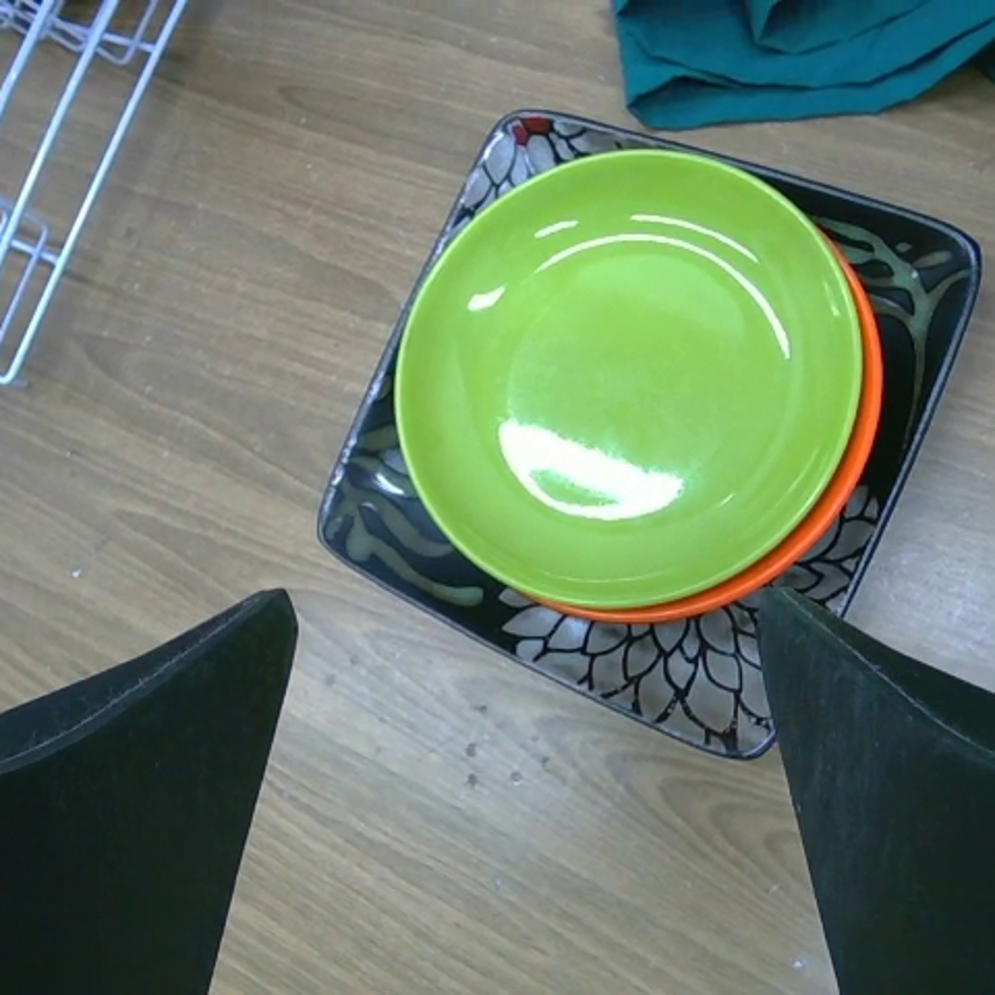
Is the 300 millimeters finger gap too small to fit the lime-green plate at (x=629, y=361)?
no

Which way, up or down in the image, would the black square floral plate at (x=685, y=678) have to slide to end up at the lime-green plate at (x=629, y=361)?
up

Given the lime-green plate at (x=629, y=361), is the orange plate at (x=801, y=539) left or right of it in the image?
right

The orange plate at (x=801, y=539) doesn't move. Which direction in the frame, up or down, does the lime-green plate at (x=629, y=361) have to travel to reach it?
down

